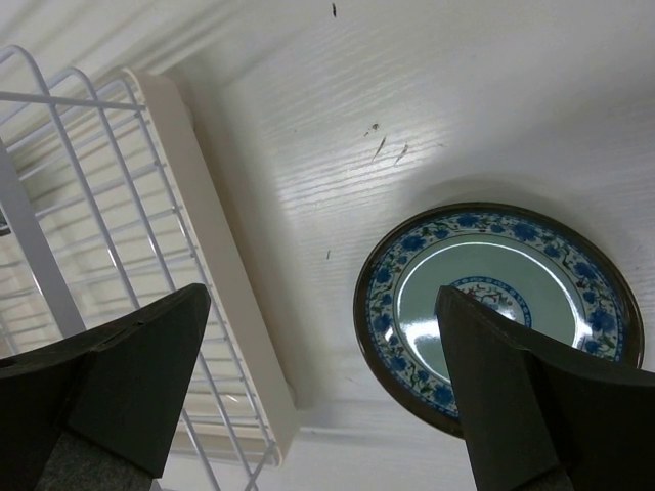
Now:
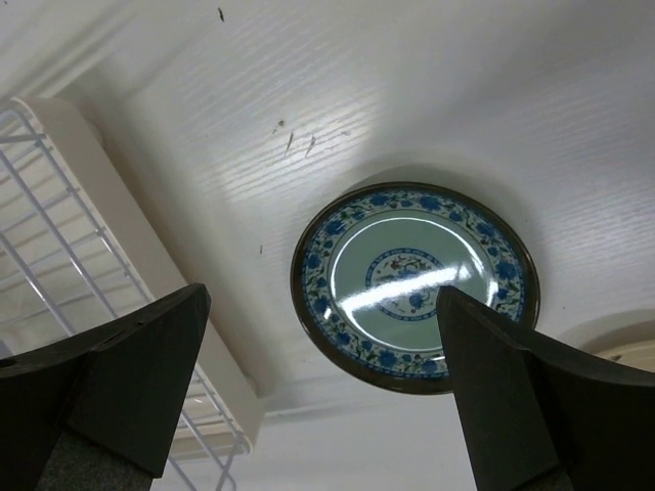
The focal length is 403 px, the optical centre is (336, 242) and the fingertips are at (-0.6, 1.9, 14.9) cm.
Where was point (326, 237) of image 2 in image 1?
[402, 251]
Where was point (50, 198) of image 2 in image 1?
[139, 170]
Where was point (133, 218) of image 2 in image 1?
[210, 201]
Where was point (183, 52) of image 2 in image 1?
[288, 45]
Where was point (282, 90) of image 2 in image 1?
[383, 92]
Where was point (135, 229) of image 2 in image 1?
[210, 213]
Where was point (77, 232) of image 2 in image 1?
[156, 206]
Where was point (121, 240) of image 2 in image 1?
[194, 222]
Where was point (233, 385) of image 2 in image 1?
[274, 390]
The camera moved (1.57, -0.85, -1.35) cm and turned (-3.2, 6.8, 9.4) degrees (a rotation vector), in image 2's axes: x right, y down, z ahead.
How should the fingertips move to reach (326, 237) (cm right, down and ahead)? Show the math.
Match in image 1: (402, 251)
Lens distortion: small
Corrected for the turn = (402, 251) rotated by (3.2, -6.8, -9.4) degrees = (353, 222)
Shift in x = 353 - 326 = 27 px
Pixels from centre = 353 - 336 = 17 px
Depth = (focal length · move right - pixels from centre · move ahead) / shift = (403 · 1.57 - 17 · (-1.35)) / 27 = (632.71 - (-22.95)) / 27 = 655.66 / 27 = 24.3 cm
Right of the camera = (x - centre x) · depth / focal length = (326 - 336) · 24.3 / 403 = -0.6 cm
Down from the camera = (y - centre y) · depth / focal length = (237 - 242) · 24.3 / 403 = -0.3 cm
From the fingertips = (right, down, depth) - fingertips = (-0.6, -0.3, 24.3) - (-0.6, 1.9, 14.9) = (0.0, -2.2, 9.4) cm
Is that point where the fingertips would close? no
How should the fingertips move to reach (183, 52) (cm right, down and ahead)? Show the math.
Match in image 1: (288, 45)
Lens distortion: small
Corrected for the turn = (288, 45) rotated by (3.2, -6.8, -9.4) degrees = (201, 26)
Shift in y = 26 - 52 = -26 px
Pixels from centre = 26 - 242 = -216 px
Depth = (focal length · move down - pixels from centre · move ahead) / shift = (403 · (-0.85) - (-216) · (-1.35)) / (-26) = (-342.55 - 291.6) / (-26) = -634.15 / (-26) = 24.4 cm
Right of the camera ≈ -9.4 cm
Down from the camera ≈ -11.6 cm
From the fingertips = (right, down, depth) - fingertips = (-9.4, -11.6, 24.4) - (-0.6, 1.9, 14.9) = (-8.8, -13.5, 9.5) cm
Is that point where the fingertips would close? no
